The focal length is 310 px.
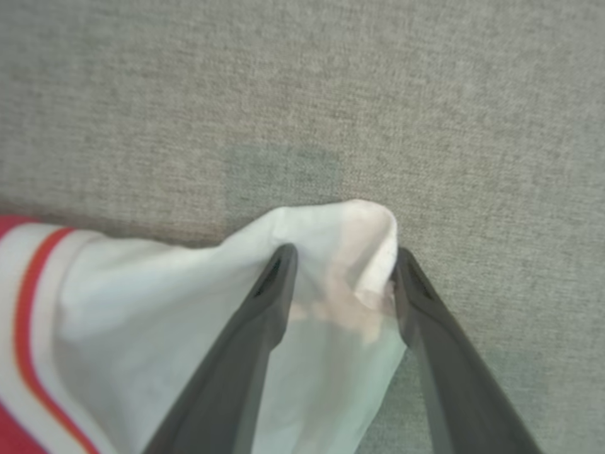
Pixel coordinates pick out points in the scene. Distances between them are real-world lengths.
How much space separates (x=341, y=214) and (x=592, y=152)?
8.4cm

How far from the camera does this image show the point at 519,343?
0.102 m

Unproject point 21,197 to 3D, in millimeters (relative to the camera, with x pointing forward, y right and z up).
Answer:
(87, -75, 8)

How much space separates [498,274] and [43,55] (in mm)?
144

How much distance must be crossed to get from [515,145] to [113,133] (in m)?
0.114

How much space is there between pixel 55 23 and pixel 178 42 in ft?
0.101

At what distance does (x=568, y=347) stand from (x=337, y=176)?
107 mm

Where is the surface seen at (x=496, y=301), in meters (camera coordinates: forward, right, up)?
(0.098, 0.065, -0.025)

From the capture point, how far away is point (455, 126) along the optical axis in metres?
0.086

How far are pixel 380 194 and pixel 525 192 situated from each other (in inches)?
1.85

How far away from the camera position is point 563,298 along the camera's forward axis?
0.325ft

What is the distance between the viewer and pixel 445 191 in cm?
9.0

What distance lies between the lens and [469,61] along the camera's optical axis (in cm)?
8.3

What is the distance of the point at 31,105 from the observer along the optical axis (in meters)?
0.083

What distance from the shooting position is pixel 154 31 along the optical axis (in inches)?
3.17

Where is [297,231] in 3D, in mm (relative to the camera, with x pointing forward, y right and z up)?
(91, -1, -1)

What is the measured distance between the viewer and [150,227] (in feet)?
0.294

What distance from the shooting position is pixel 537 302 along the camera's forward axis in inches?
3.88
